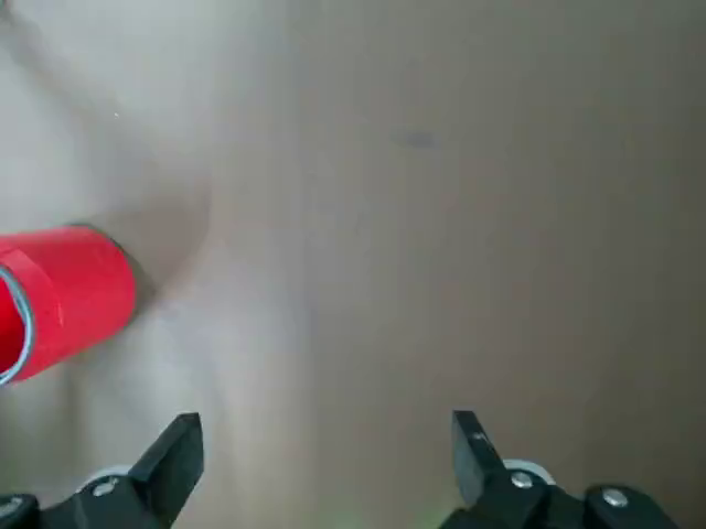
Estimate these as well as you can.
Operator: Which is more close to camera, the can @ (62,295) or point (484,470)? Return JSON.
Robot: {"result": "point (484,470)"}
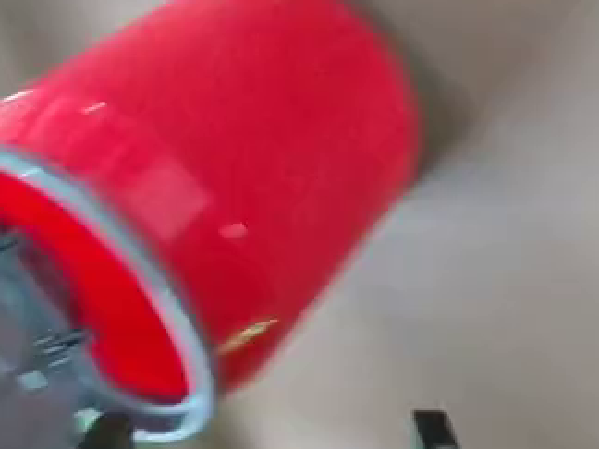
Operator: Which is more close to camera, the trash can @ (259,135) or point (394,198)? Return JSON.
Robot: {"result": "trash can @ (259,135)"}
